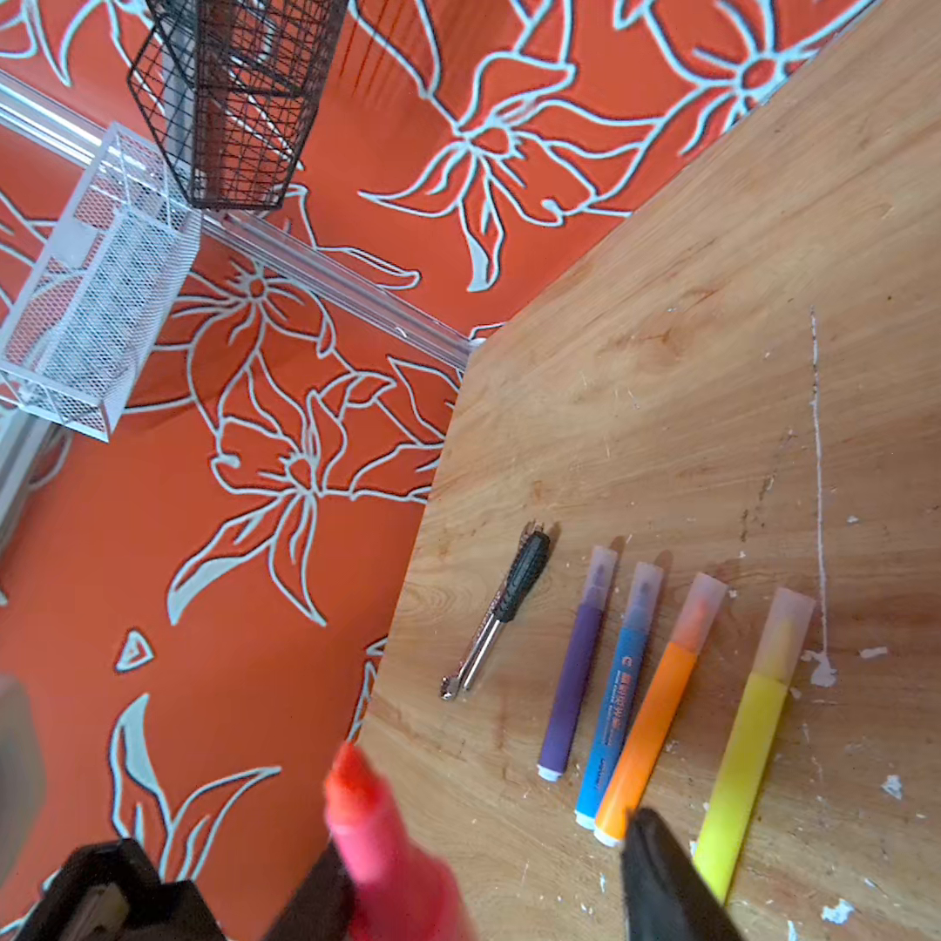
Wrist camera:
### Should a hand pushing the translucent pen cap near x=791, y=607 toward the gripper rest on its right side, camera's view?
yes

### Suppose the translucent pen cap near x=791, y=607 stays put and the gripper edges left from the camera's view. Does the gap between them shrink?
no

